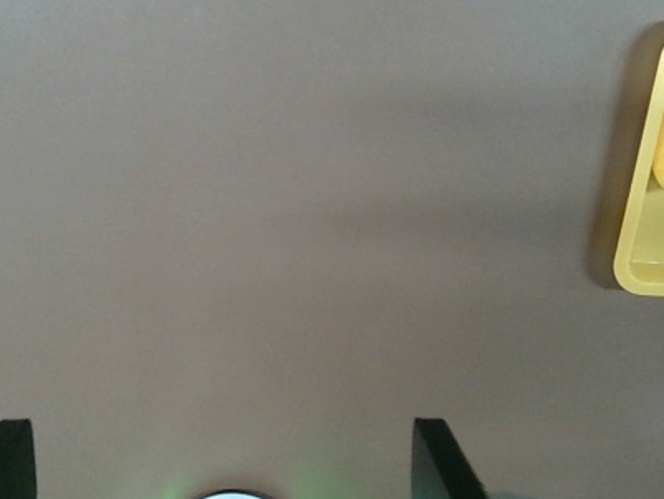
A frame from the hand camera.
what is distance of the point at column 323, row 317 to the camera
Answer: 26.3in
how far between the point at column 532, row 486 and the point at column 98, row 373
Answer: 19.6in
Is the point at column 383, row 38 nearer the camera than the point at column 532, row 486 is?
Answer: Yes
